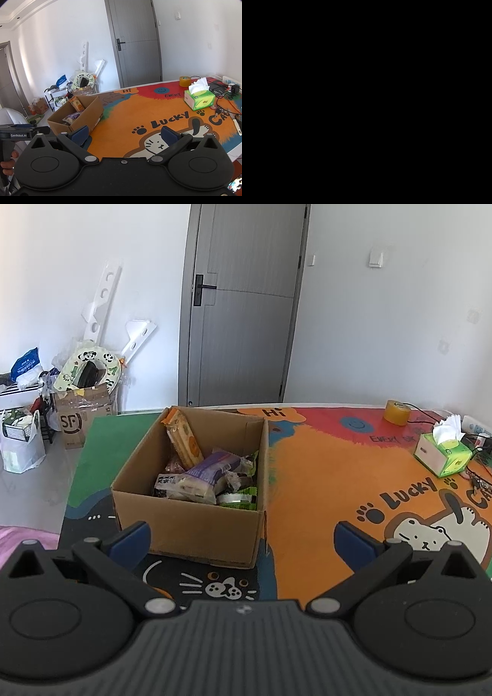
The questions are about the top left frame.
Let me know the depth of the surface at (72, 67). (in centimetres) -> The surface at (72, 67) sits about 195.8 centimetres away.
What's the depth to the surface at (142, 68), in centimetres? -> Approximately 208.2 centimetres.
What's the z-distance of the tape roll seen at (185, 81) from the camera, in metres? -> The camera is 0.623 metres from the tape roll seen at (185, 81).
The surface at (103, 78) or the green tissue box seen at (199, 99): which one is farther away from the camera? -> The surface at (103, 78) is further.
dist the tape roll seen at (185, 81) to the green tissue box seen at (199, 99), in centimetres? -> Close to 25.9 centimetres.
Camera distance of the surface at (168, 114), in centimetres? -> Roughly 44.8 centimetres from the viewpoint.
